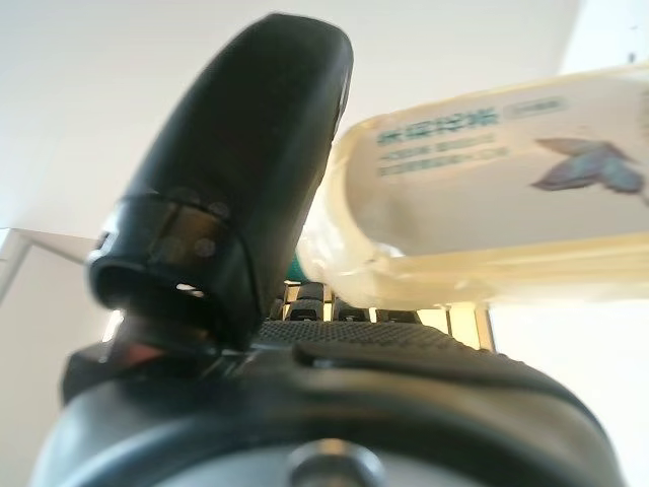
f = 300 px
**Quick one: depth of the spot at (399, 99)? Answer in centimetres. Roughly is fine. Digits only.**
25

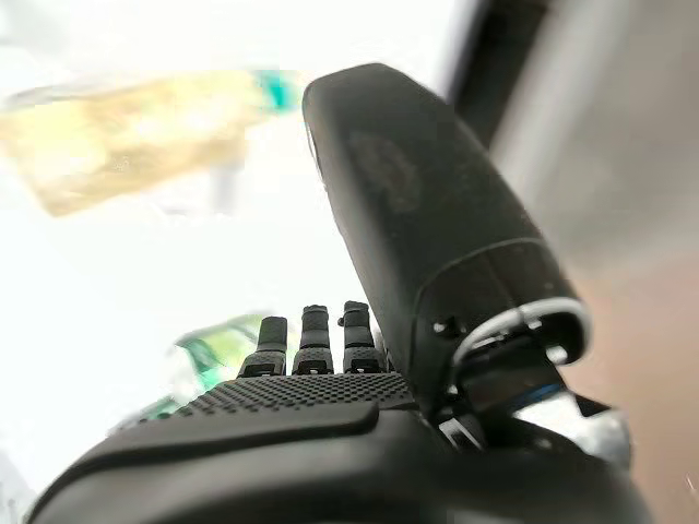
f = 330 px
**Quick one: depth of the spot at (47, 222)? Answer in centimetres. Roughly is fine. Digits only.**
24

